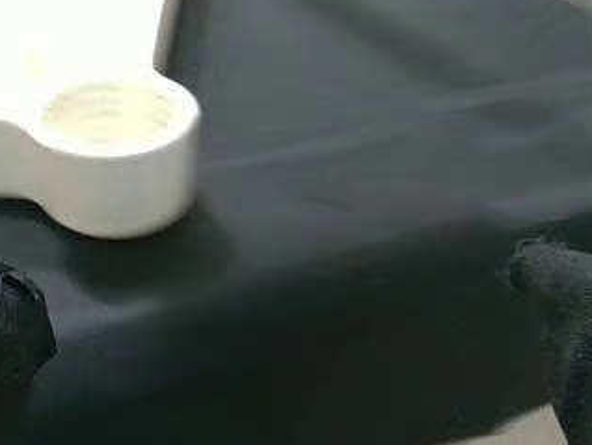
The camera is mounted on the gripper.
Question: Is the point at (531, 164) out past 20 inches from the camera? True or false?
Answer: false

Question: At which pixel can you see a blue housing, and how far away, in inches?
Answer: This photo doesn't show any blue housing.

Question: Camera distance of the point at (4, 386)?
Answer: 3.3 inches

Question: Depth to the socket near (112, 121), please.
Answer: 9.5 inches

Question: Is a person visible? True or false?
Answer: false

